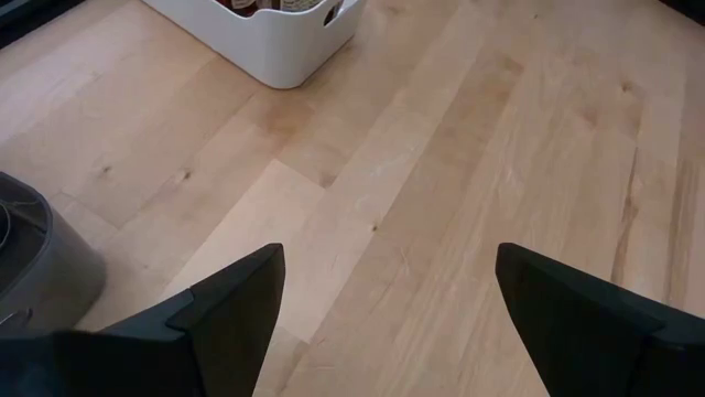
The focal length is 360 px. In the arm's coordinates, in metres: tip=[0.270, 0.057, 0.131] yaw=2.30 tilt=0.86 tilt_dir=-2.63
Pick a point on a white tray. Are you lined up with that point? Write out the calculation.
White tray: at (278, 43)
Where the gripper would land, going straight down: (320, 328)
Offset right in the image ≈ -0.047 m
Offset up in the image ≈ 0.179 m
Image right, in the arm's axes = (cos(yaw), sin(yaw)) = (cos(2.30), sin(2.30)) = (-0.666, 0.746)
Image up, in the arm's axes = (-sin(yaw), cos(yaw)) = (-0.746, -0.666)
Move = offset right · image right + offset up · image up = -0.047 · (-0.666, 0.746) + 0.179 · (-0.746, -0.666) = (-0.102, -0.154) m
Target = tip + move = (0.270, 0.057) + (-0.102, -0.154) = (0.168, -0.097) m
Length of the move = √((-0.102)² + (-0.154)²) = 0.185 m
Lined up (within 0.02 m)? 0.185 ≥ 0.02, so no
